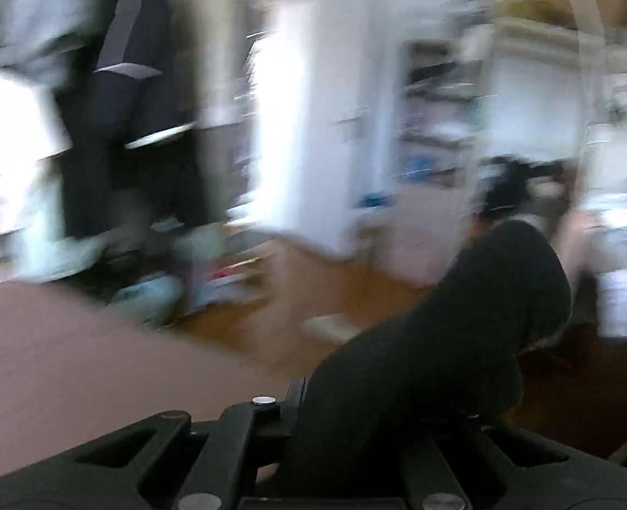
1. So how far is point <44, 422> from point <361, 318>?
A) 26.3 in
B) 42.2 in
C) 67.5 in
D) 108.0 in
C) 67.5 in
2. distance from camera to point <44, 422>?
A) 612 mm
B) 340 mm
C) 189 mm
B) 340 mm
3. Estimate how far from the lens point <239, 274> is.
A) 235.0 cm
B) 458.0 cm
A) 235.0 cm
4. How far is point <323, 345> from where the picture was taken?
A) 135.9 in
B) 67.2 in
B) 67.2 in
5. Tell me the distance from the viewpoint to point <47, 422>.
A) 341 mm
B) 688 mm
A) 341 mm
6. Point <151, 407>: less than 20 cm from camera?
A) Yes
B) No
B) No
